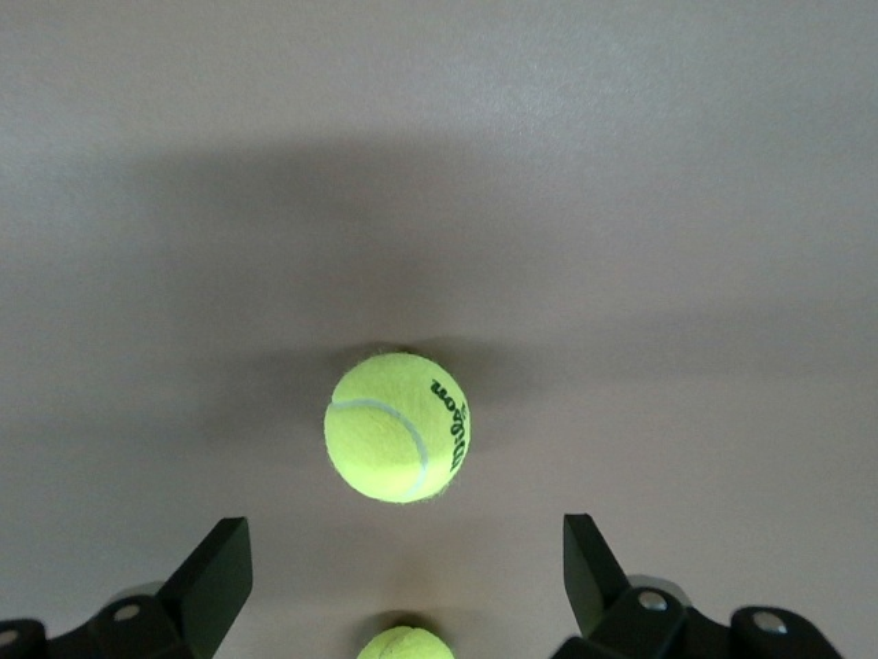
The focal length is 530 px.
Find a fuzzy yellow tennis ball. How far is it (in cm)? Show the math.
Pixel: (398, 412)
Edge pixels: (397, 353), (397, 501)
Apparent span = 501 - 353 = 148 px
Actual span ≈ 6.6 cm
Depth = focal length · actual span / apparent span = 530 · 6.6 / 148 = 23.6 cm
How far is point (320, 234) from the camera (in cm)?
25.0
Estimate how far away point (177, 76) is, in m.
0.226
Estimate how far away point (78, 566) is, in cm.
31.5
